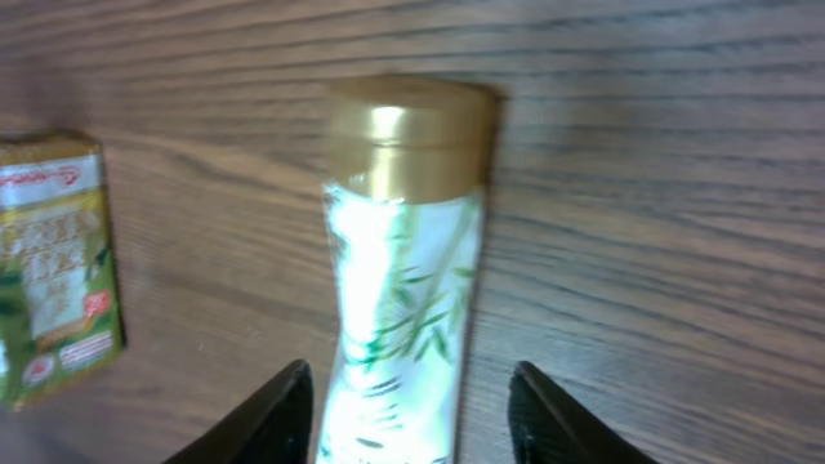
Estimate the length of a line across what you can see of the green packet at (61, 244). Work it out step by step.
Actual size ≈ 13.8 cm
Edge pixels: (61, 133), (61, 386)
Apparent size = 386 − 133 = 253 px
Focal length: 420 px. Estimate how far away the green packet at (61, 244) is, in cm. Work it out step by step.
Distance = focal length × actual size ÷ apparent size = 420 × 13.8 ÷ 253 = 22.9 cm
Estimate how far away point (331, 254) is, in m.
0.184
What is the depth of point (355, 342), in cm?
14.2
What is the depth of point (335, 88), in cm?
14.7
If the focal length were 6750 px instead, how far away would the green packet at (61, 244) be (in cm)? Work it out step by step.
Distance = focal length × actual size ÷ apparent size = 6750 × 13.8 ÷ 253 = 368.2 cm
